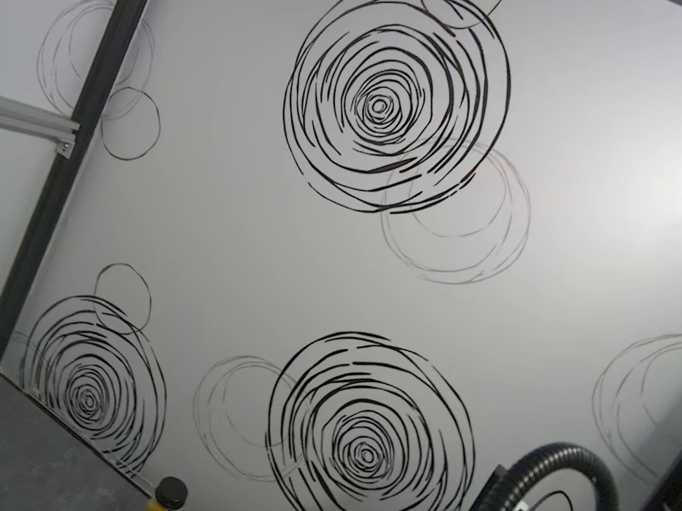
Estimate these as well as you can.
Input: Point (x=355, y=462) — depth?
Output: About 28.4 in.
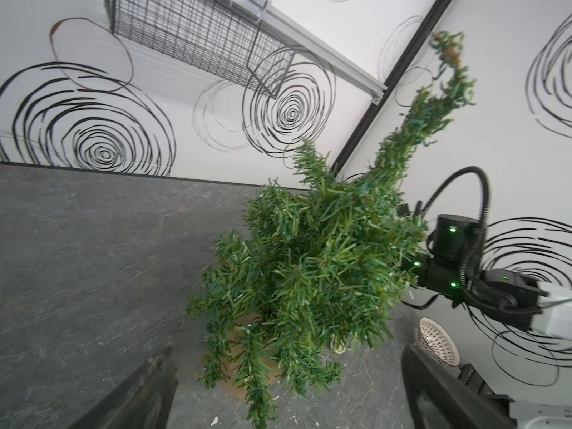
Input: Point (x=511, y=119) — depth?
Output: About 23.9 in.
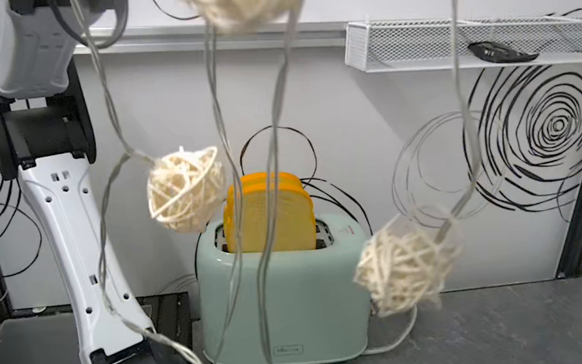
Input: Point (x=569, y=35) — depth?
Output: About 26.6 in.
